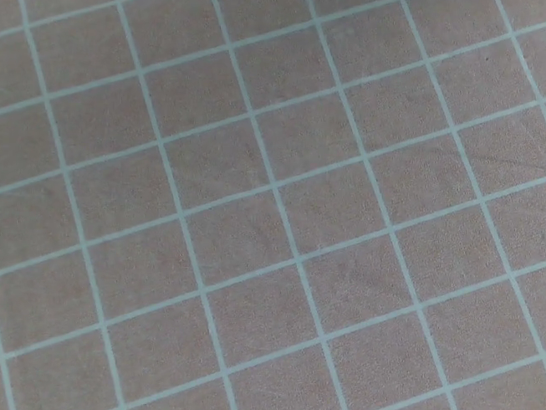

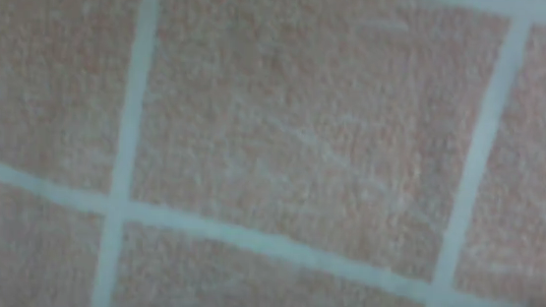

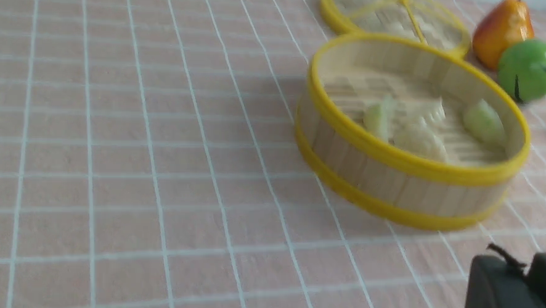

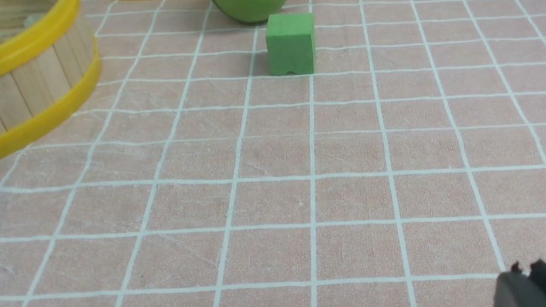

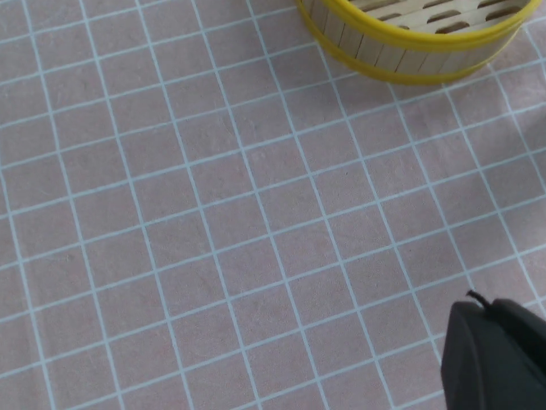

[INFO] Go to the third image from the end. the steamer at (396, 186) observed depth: 462mm
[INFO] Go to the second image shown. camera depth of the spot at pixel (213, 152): 131mm
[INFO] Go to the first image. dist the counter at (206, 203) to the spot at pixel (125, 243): 43mm
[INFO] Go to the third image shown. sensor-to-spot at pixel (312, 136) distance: 518mm
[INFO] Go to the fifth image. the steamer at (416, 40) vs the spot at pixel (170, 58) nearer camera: The steamer at (416, 40)
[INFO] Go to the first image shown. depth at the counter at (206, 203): 376mm
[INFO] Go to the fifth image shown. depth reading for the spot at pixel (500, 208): 440mm
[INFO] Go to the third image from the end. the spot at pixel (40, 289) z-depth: 367mm
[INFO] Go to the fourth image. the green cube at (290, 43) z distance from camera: 396mm
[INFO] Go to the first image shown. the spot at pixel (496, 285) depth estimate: 358mm
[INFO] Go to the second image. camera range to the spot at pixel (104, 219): 135mm
